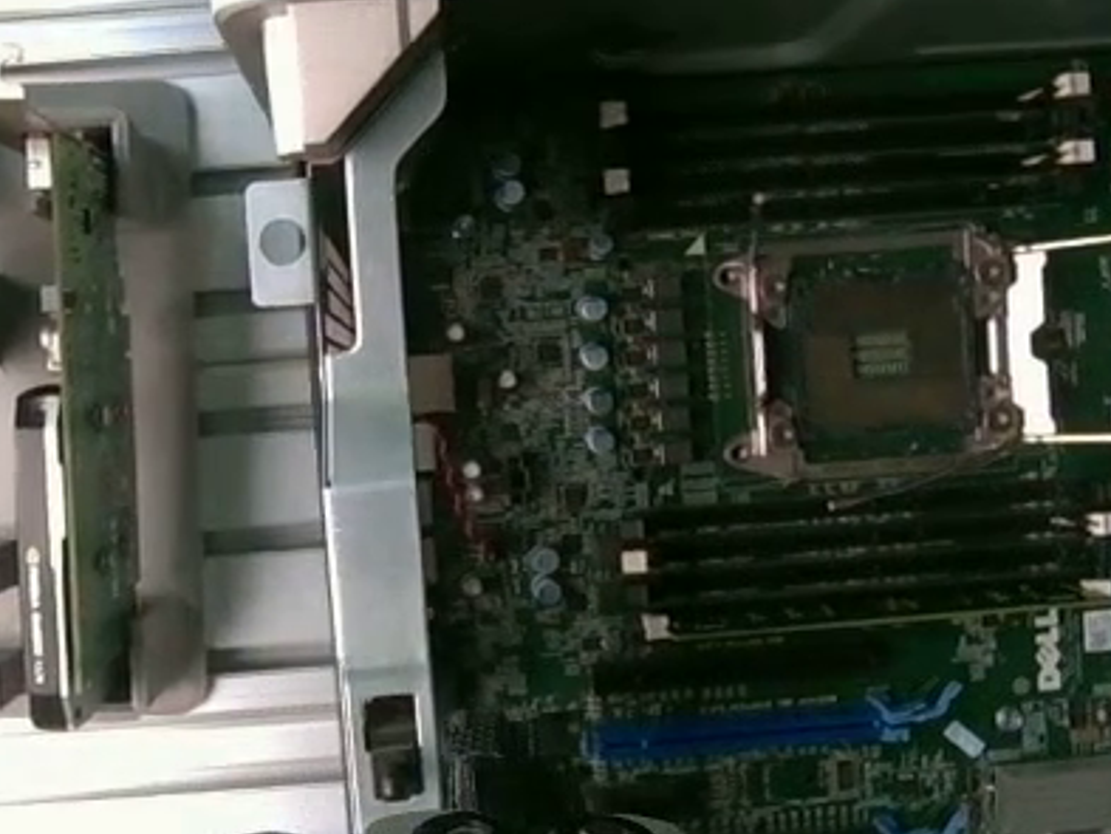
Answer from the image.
> the CPU socket at [877, 332] broader than 6.8 inches
Write 1 for yes and 0 for no.
0
